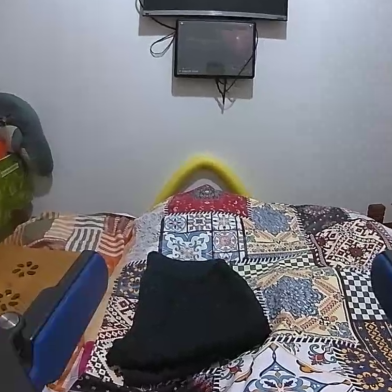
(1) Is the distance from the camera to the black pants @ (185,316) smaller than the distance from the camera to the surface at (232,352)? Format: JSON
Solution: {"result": false}
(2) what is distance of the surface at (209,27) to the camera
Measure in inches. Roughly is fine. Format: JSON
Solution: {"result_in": 55}
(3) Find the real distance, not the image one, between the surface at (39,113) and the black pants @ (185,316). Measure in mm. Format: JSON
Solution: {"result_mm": 1489}
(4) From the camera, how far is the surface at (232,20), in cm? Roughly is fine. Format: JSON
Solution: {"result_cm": 138}
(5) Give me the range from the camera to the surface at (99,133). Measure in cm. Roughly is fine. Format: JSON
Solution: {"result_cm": 162}
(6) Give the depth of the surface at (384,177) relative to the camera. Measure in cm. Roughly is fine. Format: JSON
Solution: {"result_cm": 176}
